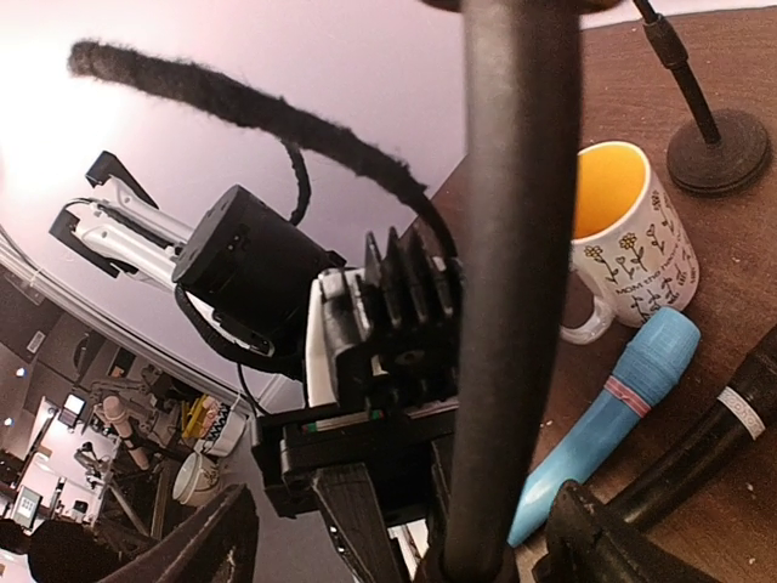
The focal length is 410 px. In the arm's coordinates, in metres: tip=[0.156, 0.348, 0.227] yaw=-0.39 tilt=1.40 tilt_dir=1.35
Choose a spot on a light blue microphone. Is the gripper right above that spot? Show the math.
Light blue microphone: pixel (653, 361)
Spot straight below the gripper: (648, 564)
Offset right in the picture ≈ 0.059 m
Offset up in the picture ≈ 0.110 m
Picture right, in the arm's axes = (cos(yaw), sin(yaw)) = (cos(-0.39), sin(-0.39)) = (0.925, -0.380)
Picture up, in the arm's axes = (-sin(yaw), cos(yaw)) = (0.380, 0.925)
Move = offset right * picture right + offset up * picture up = 0.059 * (0.925, -0.380) + 0.110 * (0.380, 0.925) = (0.096, 0.079) m
Goal = tip + move = (0.156, 0.348) + (0.096, 0.079) = (0.252, 0.427) m
Length of the move = sqrt(0.096^2 + 0.079^2) = 0.124 m
Lined up (within 0.02 m)? 0.124 >= 0.02, so no
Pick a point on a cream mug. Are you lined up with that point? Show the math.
Cream mug: pixel (633, 252)
Spot straight below the gripper: (648, 564)
Offset right in the picture ≈ 0.086 m, ignoring height (the point only appears left of the landing spot because of the viewpoint)
Offset up in the picture ≈ 0.147 m
Picture right, in the arm's axes = (cos(yaw), sin(yaw)) = (cos(-0.39), sin(-0.39)) = (0.925, -0.380)
Picture up, in the arm's axes = (-sin(yaw), cos(yaw)) = (0.380, 0.925)
Move = offset right * picture right + offset up * picture up = 0.086 * (0.925, -0.380) + 0.147 * (0.380, 0.925) = (0.135, 0.103) m
Goal = tip + move = (0.156, 0.348) + (0.135, 0.103) = (0.291, 0.451) m
Length of the move = sqrt(0.135^2 + 0.103^2) = 0.170 m
Lined up (within 0.02 m)? 0.170 >= 0.02, so no
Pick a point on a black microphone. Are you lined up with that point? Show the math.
Black microphone: pixel (719, 152)
Spot straight below the gripper: (648, 564)
Offset right in the picture ≈ 0.216 m
Offset up in the picture ≈ 0.246 m
Picture right, in the arm's axes = (cos(yaw), sin(yaw)) = (cos(-0.39), sin(-0.39)) = (0.925, -0.380)
Picture up, in the arm's axes = (-sin(yaw), cos(yaw)) = (0.380, 0.925)
Move = offset right * picture right + offset up * picture up = 0.216 * (0.925, -0.380) + 0.246 * (0.380, 0.925) = (0.293, 0.145) m
Goal = tip + move = (0.156, 0.348) + (0.293, 0.145) = (0.449, 0.493) m
Length of the move = sqrt(0.293^2 + 0.145^2) = 0.327 m
Lined up (within 0.02 m)? 0.327 >= 0.02, so no
